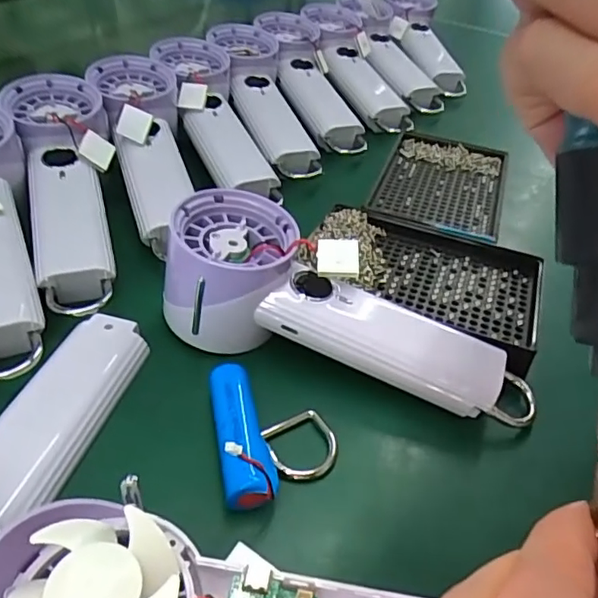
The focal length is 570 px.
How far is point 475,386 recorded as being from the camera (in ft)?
0.860

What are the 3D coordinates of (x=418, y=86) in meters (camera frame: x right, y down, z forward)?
(0.123, -0.219, 0.588)

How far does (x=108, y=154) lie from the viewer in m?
0.369

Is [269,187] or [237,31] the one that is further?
[237,31]

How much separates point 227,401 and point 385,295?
119mm

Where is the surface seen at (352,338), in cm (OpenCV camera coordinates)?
(2.5, 1.8, 26.9)

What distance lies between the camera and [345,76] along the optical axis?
0.555 m

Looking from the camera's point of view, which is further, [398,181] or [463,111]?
[463,111]

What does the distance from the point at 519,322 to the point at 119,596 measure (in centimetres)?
24.3

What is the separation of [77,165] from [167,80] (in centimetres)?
11.4

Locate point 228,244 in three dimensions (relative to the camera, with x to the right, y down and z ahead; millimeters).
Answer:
(-35, -27, 284)

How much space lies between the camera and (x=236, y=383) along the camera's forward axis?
0.257 metres

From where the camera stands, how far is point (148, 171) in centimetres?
37.5

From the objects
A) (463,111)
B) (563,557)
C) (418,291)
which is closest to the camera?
(563,557)

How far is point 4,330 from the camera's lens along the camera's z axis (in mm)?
268

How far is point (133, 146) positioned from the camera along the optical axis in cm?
38.2

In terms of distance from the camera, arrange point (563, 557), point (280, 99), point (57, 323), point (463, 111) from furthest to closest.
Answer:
point (463, 111), point (280, 99), point (57, 323), point (563, 557)

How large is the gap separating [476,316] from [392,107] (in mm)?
273

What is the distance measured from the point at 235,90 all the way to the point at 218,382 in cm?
30.4

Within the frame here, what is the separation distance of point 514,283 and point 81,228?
255 mm

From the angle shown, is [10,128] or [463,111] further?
[463,111]

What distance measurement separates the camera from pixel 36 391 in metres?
0.264

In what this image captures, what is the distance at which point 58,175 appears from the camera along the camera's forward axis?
34.4 cm
